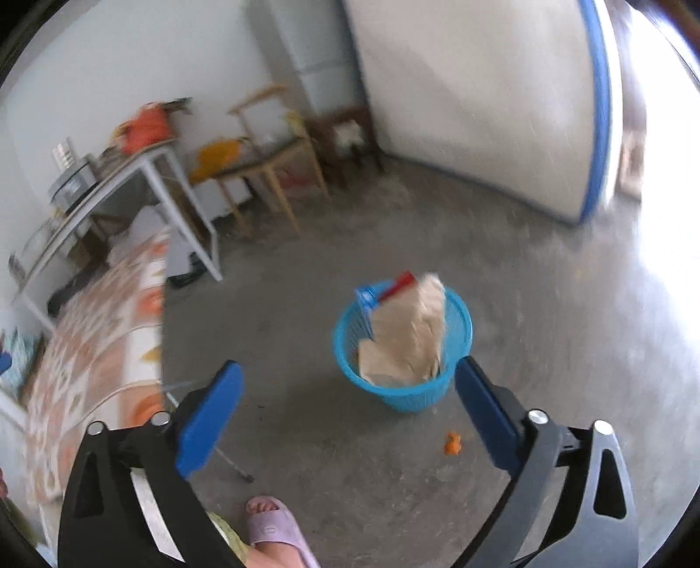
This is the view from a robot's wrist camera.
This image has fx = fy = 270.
Query: depth of the white metal table seen at (166, 203)
A. 88.3 cm B. 143.9 cm C. 54.2 cm
Result: A
Query: Give me the range from the camera to the small orange scrap seen at (454, 442).
A. 46.8 cm B. 21.6 cm C. 10.0 cm
Result: A
Query: If you measured straight from the white metal table seen at (166, 203) to the red box seen at (396, 284) with a ruler, what would you get?
A. 37.0 cm B. 22.7 cm C. 97.8 cm D. 60.1 cm
Result: C
Query: What's the camera depth reading for the red box seen at (396, 284)?
A. 49.7 cm B. 91.3 cm C. 307.8 cm D. 167.6 cm
Result: A
